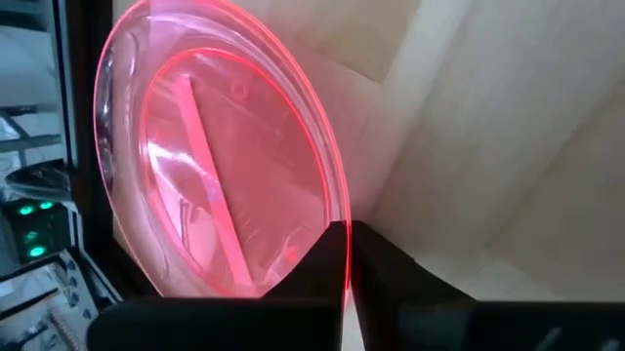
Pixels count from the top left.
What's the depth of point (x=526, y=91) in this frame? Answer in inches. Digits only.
2.9
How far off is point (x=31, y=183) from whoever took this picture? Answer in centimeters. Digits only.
18.4
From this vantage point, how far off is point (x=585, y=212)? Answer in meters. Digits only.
0.073
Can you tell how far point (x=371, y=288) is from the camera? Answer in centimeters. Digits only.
7.5
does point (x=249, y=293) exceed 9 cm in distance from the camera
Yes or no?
yes
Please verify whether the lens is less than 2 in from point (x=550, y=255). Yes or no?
no
